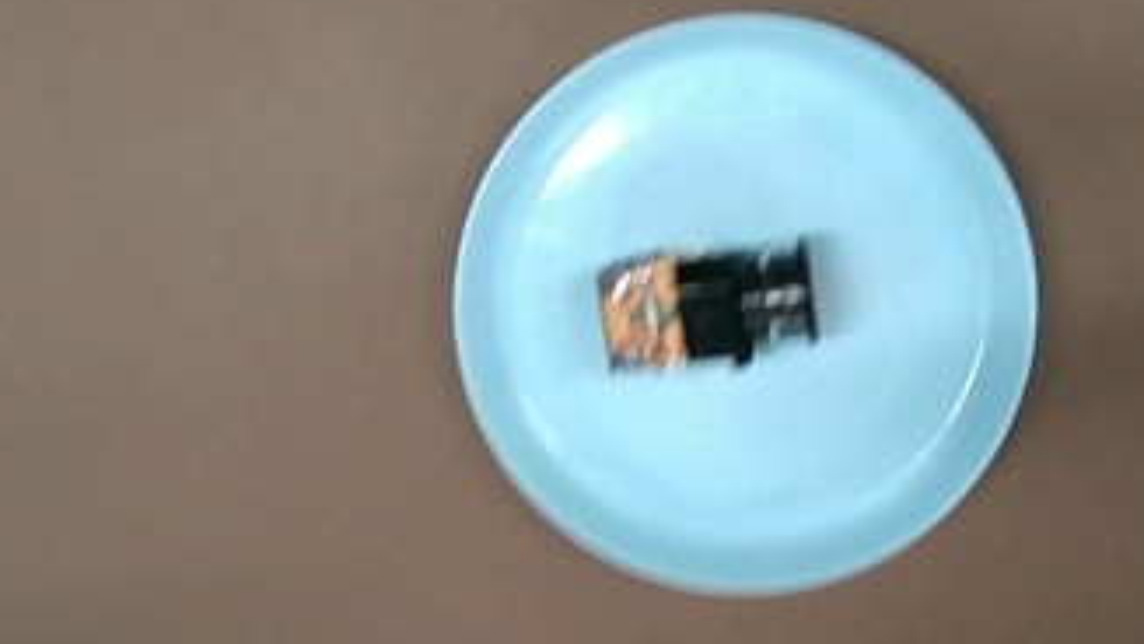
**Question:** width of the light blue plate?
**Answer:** 18.5 centimetres

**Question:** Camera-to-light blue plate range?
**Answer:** 45.3 centimetres

